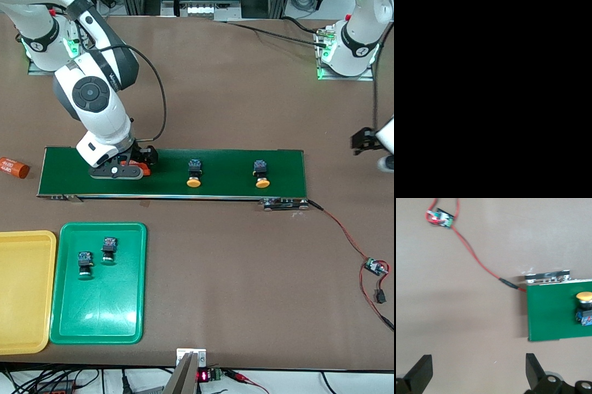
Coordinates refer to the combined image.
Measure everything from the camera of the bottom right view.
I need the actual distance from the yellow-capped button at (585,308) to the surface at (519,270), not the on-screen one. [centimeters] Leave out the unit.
19.0
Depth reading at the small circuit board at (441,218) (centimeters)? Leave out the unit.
40.4
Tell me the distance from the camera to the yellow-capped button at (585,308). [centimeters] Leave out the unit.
38.4
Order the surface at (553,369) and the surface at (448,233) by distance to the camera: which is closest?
surface at (448,233)
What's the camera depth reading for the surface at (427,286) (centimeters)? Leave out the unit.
45.1
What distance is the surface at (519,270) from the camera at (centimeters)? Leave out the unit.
44.7
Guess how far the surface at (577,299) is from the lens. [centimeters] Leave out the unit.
39.5
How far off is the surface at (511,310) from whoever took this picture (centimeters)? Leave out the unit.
47.0
